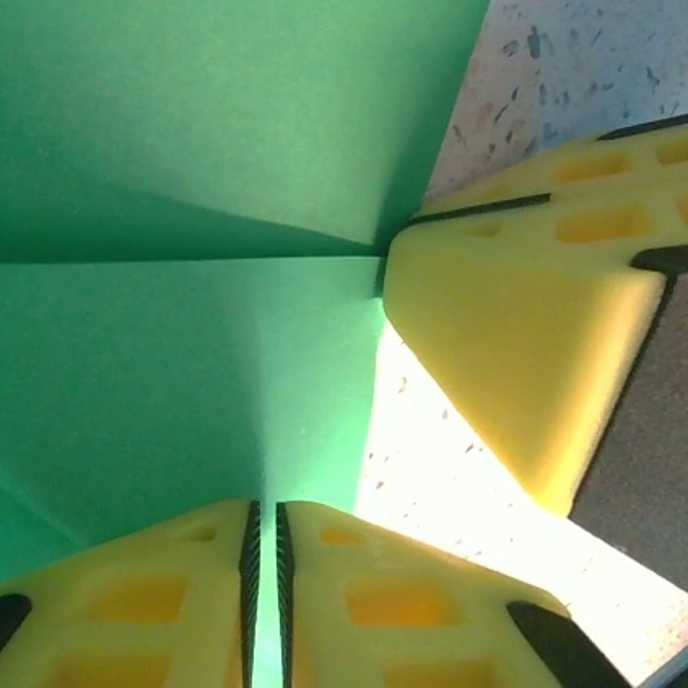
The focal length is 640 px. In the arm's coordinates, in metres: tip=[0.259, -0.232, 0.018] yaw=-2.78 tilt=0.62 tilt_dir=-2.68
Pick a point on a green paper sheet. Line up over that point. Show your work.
Green paper sheet: at (121, 396)
Going straight down, the gripper lands at: (236, 495)
Gap right in the image ~ -0.017 m
Gap up in the image ~ 0.023 m
Image right, in the arm's axes = (cos(yaw), sin(yaw)) = (cos(-2.78), sin(-2.78)) = (-0.935, -0.354)
Image up, in the arm's axes = (-sin(yaw), cos(yaw)) = (0.354, -0.935)
Move = gap right * image right + gap up * image up = -0.017 * (-0.935, -0.354) + 0.023 * (0.354, -0.935) = (0.024, -0.015) m
New position = tip + move = (0.259, -0.232) + (0.024, -0.015) = (0.283, -0.247) m
Distance to move = sqrt(0.024**2 + (-0.015)**2) = 0.028 m
Lined up to begin with (within 0.02 m)? 0.028 >= 0.02, so no
